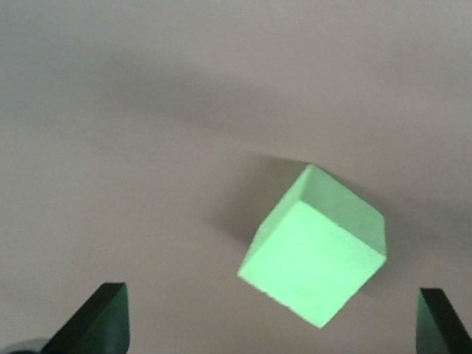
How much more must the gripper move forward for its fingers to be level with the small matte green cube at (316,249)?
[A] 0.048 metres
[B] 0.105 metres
[B] 0.105 metres
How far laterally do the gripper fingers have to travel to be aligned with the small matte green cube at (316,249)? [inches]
Right by 0.7 inches
